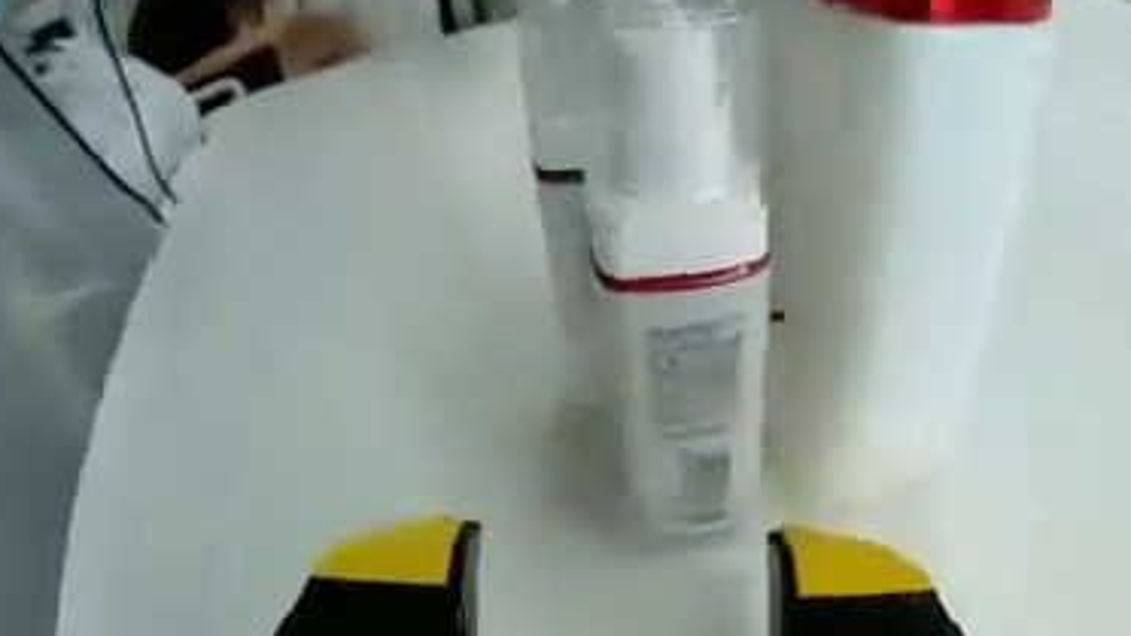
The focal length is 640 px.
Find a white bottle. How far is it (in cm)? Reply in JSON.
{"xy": [682, 251], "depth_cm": 9.3}
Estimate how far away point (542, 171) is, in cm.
13.3
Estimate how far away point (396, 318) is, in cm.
22.8
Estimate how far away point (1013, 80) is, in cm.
8.2
